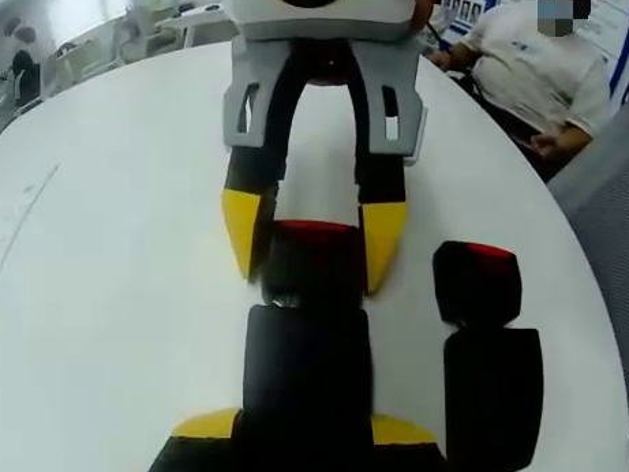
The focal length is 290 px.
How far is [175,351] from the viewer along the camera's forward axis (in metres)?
0.133

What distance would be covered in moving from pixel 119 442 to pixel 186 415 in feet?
0.149

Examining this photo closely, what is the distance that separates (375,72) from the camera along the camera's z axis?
125mm

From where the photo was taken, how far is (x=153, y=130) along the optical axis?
276 millimetres

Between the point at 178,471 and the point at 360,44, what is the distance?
18.6 centimetres

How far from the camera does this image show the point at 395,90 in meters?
0.126

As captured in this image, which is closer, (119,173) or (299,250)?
(299,250)

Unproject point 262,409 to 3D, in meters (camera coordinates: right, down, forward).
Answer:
(-0.020, 0.066, 0.096)

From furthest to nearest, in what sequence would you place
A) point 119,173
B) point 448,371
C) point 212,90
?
point 212,90, point 119,173, point 448,371

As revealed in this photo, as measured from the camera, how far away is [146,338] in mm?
135

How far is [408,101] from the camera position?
0.414ft

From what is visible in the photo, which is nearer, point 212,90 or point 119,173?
point 119,173

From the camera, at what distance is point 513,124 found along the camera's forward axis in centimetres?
64.9

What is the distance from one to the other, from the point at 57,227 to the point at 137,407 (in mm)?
188

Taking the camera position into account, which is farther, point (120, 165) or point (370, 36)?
point (120, 165)

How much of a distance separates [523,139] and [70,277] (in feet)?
3.058

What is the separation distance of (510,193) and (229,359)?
283 millimetres

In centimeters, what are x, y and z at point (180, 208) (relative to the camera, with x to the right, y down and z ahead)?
(-9.8, -2.3, 19.8)

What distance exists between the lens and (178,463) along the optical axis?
0.189ft

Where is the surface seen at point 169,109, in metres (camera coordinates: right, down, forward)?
(-0.175, -0.165, 0.308)

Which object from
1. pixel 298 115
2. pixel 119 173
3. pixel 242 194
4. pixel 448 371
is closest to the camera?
pixel 448 371

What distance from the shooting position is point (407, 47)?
0.390ft

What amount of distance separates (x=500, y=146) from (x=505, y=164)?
43mm
